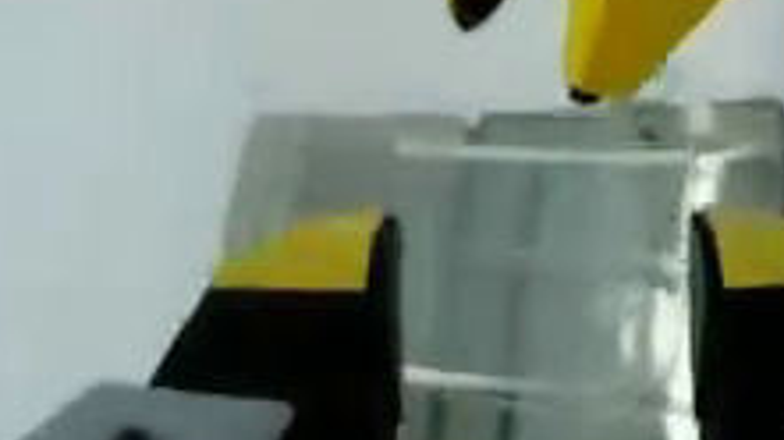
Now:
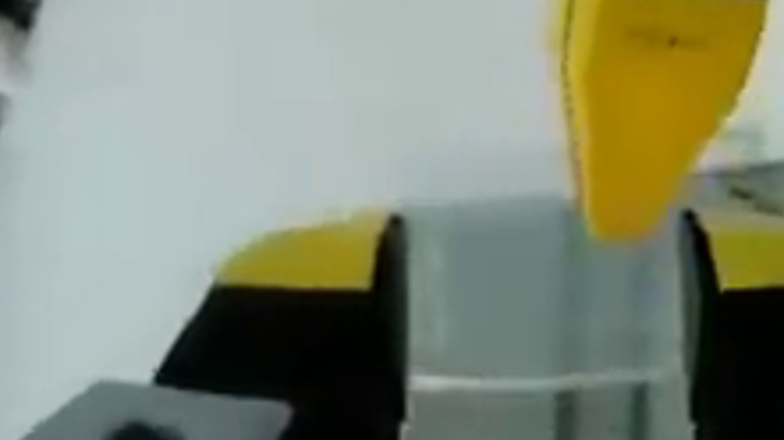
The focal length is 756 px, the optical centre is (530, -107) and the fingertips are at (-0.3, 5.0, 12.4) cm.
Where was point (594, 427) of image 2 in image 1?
[465, 355]
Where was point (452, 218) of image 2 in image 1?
[339, 133]
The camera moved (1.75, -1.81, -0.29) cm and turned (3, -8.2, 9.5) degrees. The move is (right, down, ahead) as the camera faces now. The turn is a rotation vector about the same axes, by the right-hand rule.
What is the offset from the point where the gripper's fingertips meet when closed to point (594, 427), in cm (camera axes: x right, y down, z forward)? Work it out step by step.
Same point in image 1: (465, 355)
Lens distortion: too large to triangulate
Depth by eye ≈ 23.0 cm
Right of the camera ≈ 2.4 cm
Down from the camera ≈ 20.0 cm
From the fingertips = (right, down, depth) - fingertips = (2.4, 20.0, 23.0) - (-0.3, 5.0, 12.4) = (2.7, 15.0, 10.6) cm
Between the fingers? no
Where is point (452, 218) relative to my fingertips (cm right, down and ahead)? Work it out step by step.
Same point in image 1: (339, 133)
Lens distortion: significant, but it mostly cancels in the depth
Corrected for the turn = (339, 133) rotated by (-3, 8.2, -9.5) degrees = (493, 191)
Shift in x = 493 - 452 = 41 px
Pixels from centre = 493 - 530 = -37 px
Depth = (focal length × move right - pixels from centre × move ahead) / shift = (756 × 1.75 - (-37) × (-0.29)) / 41 = (1323 - 10.73) / 41 = 1312.27 / 41 = 32.0 cm
Right of the camera ≈ -3.6 cm
Down from the camera ≈ 14.8 cm
From the fingertips = (right, down, depth) - fingertips = (-3.6, 14.8, 32.0) - (-0.3, 5.0, 12.4) = (-3.3, 9.8, 19.6) cm
Between the fingers? no
